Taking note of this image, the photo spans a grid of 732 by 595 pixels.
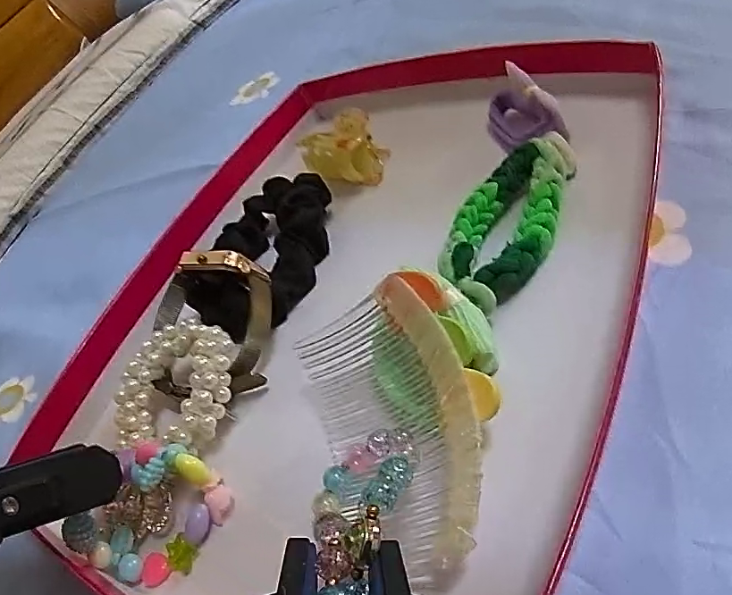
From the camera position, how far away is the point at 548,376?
152 millimetres

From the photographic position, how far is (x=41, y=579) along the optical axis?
170 mm

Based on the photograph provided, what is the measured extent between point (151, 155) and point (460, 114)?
0.929 ft

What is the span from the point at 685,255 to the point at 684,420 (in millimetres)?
62

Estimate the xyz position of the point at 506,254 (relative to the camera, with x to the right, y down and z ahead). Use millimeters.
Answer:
(46, -15, 179)

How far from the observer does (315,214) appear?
9.11 inches

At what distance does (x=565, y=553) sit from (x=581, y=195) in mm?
143

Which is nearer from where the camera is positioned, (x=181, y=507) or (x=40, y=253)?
(x=181, y=507)

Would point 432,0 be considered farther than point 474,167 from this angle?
Yes

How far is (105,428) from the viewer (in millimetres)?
216

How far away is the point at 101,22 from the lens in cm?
95.9

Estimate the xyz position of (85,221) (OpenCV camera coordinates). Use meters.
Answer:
(-0.229, -0.073, 0.414)

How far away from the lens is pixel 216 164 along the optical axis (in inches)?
13.96

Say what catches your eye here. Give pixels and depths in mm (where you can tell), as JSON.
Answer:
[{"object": "candy-coloured bead bracelet", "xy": [181, 506]}, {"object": "comb", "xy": [414, 407], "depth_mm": 148}, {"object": "crystal bracelet", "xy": [360, 506]}]

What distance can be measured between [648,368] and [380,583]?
0.317 feet

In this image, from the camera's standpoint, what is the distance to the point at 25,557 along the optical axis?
181 mm

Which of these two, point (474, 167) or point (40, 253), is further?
point (40, 253)

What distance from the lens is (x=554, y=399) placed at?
0.146 metres
